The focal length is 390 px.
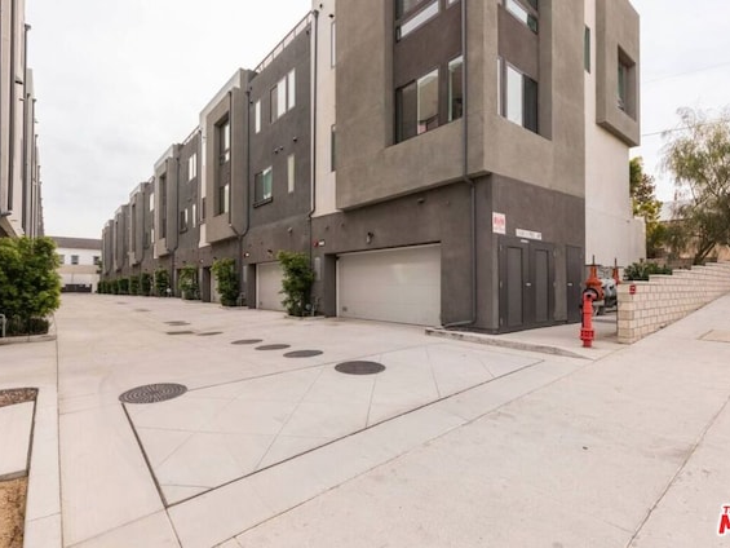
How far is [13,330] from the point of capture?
899 centimetres

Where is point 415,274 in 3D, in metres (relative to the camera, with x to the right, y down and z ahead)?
(1.49, 0.02, 11.44)

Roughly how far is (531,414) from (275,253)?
571 inches

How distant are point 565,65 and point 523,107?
2375 mm

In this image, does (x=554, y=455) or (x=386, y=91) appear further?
(x=386, y=91)

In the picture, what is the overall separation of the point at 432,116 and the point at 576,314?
23.6 ft

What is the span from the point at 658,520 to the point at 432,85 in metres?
10.4

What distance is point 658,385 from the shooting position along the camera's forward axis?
16.4 feet

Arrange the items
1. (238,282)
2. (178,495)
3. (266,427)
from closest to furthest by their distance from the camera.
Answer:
(178,495), (266,427), (238,282)

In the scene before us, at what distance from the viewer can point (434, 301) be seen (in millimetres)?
10810

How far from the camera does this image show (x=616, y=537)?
2.15 metres

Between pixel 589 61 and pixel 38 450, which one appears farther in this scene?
pixel 589 61

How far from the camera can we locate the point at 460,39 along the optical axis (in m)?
9.56

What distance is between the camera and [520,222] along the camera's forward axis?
9.69 m

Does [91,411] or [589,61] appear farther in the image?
[589,61]

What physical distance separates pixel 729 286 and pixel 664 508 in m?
16.2

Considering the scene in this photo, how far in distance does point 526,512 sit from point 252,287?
18308mm

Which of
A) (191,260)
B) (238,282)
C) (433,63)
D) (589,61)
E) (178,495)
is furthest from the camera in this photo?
(191,260)

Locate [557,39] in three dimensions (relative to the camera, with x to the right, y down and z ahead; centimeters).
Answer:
(543, -662, 1087)

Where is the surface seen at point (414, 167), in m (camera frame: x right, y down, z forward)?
(1.30, -2.83, 10.24)

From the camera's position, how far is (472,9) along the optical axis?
9.04 metres

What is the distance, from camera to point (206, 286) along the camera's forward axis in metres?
25.0

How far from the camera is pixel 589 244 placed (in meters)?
12.6
